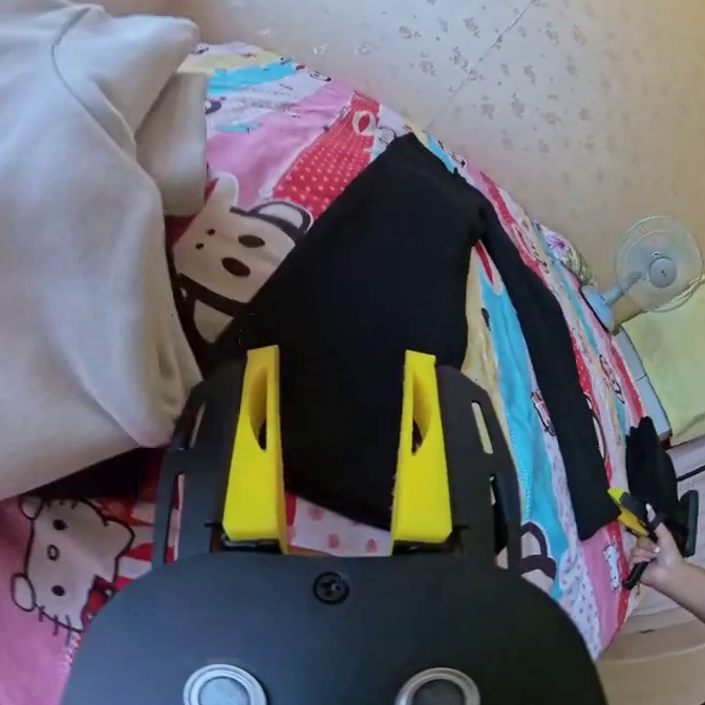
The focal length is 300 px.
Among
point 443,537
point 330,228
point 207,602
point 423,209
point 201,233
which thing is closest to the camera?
point 207,602

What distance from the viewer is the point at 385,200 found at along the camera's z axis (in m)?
0.371

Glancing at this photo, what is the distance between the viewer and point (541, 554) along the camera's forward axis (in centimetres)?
22.4

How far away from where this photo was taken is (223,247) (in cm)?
21.3

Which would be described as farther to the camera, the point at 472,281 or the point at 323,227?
the point at 472,281

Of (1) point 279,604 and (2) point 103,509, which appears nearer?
(1) point 279,604

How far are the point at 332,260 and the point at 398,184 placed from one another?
25.0cm

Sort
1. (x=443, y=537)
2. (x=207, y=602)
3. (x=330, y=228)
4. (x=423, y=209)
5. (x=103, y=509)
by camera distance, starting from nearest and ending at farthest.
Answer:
(x=207, y=602) < (x=443, y=537) < (x=103, y=509) < (x=330, y=228) < (x=423, y=209)

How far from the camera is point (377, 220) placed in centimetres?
33.6

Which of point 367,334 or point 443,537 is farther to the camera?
point 367,334

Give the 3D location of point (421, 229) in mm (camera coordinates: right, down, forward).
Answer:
(93, -165, 374)

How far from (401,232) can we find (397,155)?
27.6 cm

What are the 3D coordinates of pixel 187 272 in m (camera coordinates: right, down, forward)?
(-0.117, -0.058, 0.187)

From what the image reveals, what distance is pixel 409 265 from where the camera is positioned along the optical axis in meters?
0.319

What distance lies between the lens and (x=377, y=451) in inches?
7.90

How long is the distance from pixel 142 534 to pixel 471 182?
1212 mm

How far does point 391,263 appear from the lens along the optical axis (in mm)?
306

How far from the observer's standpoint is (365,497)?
18.3cm

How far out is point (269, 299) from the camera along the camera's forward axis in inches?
8.35

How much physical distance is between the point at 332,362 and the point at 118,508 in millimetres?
164

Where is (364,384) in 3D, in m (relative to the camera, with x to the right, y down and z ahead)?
(0.009, 0.024, 0.220)

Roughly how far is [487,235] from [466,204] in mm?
76
